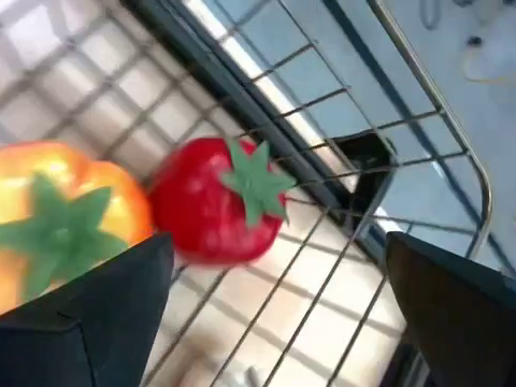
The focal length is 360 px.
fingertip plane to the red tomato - 6 centimetres
